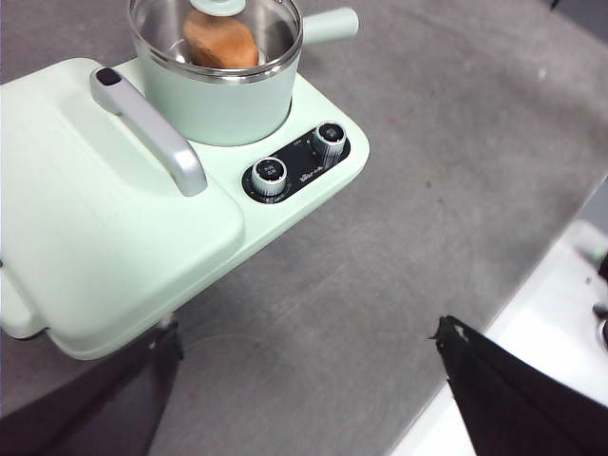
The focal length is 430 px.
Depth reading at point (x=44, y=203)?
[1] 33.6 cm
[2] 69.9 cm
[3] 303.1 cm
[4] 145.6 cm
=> [1]
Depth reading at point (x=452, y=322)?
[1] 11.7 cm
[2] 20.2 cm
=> [1]
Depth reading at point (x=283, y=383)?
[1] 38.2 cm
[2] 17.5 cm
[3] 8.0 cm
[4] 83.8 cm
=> [1]
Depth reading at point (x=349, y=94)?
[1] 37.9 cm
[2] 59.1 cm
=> [2]
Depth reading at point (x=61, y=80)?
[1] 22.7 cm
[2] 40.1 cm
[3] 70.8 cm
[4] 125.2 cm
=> [2]
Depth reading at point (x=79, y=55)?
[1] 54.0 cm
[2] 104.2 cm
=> [1]
